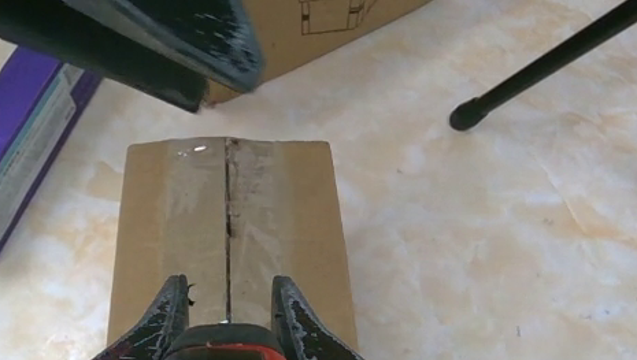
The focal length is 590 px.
Estimate depth: the surface at [280, 58]. Answer in cm.
Answer:
44.8
Estimate depth: the surface at [229, 52]. Answer in cm.
Answer:
16.8
Estimate depth: the surface at [29, 18]. Answer in cm.
Answer:
18.3
Estimate depth: the surface at [233, 167]. Answer in cm.
Answer:
25.8
Estimate depth: the surface at [307, 253]. Answer in cm.
Answer:
24.2
Estimate depth: the surface at [443, 237]. Answer in cm.
Answer:
39.1
